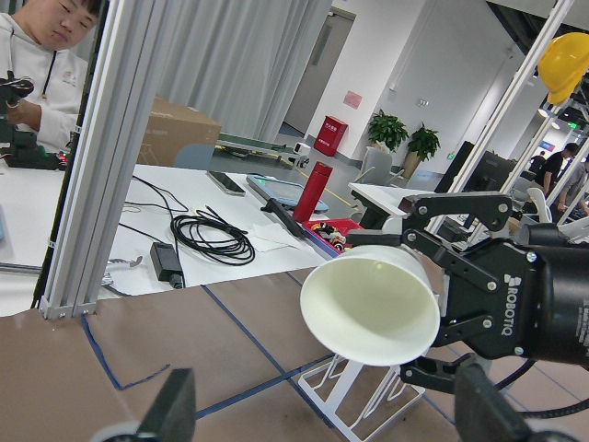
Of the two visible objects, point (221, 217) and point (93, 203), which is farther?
point (221, 217)

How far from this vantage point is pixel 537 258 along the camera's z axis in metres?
0.291

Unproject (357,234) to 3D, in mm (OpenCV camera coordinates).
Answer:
(50, 10, 353)

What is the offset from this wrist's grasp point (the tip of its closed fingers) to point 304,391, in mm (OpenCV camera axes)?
(-1, 203, 498)

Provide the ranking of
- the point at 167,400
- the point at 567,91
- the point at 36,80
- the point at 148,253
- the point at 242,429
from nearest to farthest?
the point at 167,400 < the point at 242,429 < the point at 148,253 < the point at 36,80 < the point at 567,91

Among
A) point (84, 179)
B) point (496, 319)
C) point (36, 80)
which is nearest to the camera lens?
point (496, 319)

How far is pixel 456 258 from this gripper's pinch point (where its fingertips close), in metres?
0.185

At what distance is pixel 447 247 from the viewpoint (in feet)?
1.044

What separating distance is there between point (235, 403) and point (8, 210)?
25.49 inches

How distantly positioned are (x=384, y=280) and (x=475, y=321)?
0.071 m

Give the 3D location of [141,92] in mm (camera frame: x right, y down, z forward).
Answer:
(-176, -148, 484)

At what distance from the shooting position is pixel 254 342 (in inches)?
28.13

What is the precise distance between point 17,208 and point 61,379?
1.780 feet

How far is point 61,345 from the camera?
1.792 ft

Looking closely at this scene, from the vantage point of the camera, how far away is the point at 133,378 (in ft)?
1.801

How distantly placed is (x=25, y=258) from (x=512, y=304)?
2.611 feet

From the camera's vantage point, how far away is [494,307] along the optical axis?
30.6 cm

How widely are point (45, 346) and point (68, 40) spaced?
3.803ft

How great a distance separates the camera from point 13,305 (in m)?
0.666

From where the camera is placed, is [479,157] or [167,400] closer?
[167,400]

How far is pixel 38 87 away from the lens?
1.319m

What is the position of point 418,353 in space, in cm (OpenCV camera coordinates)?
(8.0, 8.6, 28.1)

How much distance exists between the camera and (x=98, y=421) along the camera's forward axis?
1.576 feet

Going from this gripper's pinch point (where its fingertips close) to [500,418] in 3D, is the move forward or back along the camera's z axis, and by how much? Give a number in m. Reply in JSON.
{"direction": "back", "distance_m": 0.045}

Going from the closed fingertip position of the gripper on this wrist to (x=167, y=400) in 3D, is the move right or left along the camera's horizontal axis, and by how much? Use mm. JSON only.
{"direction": "left", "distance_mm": 49}

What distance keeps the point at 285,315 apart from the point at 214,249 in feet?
1.074

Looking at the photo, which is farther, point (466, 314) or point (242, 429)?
point (242, 429)
